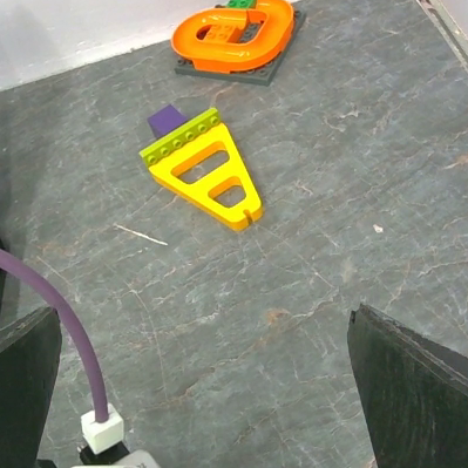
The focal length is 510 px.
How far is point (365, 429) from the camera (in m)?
0.374
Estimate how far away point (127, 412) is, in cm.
42.3
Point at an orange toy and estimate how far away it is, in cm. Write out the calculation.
Pixel: (205, 45)
Edge pixels: (178, 54), (295, 21)
Apparent span = √((295 - 178)² + (54 - 21)²) = 122 px
True span ≈ 14.4 cm
Distance = focal length · true span / apparent span = 510 · 14.4 / 122 = 60.2 cm
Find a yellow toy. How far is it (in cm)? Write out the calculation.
Pixel: (202, 138)
Edge pixels: (181, 195), (242, 159)
Apparent span = √((242 - 181)² + (195 - 159)²) = 71 px
True span ≈ 7.2 cm
Distance = focal length · true span / apparent span = 510 · 7.2 / 71 = 51.7 cm
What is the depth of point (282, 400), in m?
0.399
